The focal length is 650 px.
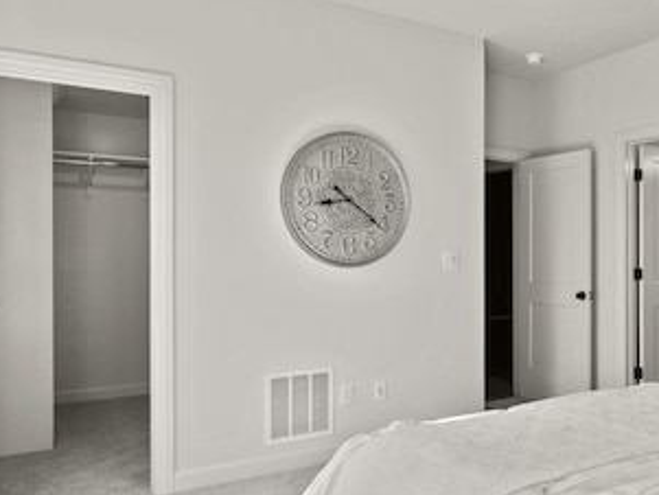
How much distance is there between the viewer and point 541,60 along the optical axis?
4.65 m

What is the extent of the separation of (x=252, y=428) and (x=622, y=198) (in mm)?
2939

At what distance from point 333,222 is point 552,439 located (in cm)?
230

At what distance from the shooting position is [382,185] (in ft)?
13.1

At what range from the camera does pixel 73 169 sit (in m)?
5.65

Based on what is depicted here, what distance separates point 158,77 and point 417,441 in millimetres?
2457

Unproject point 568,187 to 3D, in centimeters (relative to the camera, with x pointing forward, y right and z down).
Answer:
(470, 184, -46)

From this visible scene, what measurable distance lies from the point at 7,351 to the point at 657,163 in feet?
14.7

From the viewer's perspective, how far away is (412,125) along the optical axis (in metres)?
4.10

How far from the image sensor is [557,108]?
5.01 meters

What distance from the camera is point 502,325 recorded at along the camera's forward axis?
6.38 m

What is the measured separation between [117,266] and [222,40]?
277 centimetres

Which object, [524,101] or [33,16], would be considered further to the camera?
[524,101]

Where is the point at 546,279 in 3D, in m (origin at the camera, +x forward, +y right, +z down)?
(4.95, 1.75, 0.26)

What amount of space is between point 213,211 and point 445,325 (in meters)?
1.64

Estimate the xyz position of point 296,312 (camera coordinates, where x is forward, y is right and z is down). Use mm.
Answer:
(3807, -156, 366)

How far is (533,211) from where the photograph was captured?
16.6 ft

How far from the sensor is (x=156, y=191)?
11.5ft

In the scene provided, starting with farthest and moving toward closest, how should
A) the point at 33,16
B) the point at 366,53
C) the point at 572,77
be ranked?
the point at 572,77, the point at 366,53, the point at 33,16

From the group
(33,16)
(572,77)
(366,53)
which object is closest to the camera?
(33,16)

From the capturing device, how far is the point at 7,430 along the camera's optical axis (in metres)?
4.26

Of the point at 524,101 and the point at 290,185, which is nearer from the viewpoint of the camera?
the point at 290,185

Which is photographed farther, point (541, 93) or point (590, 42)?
point (541, 93)
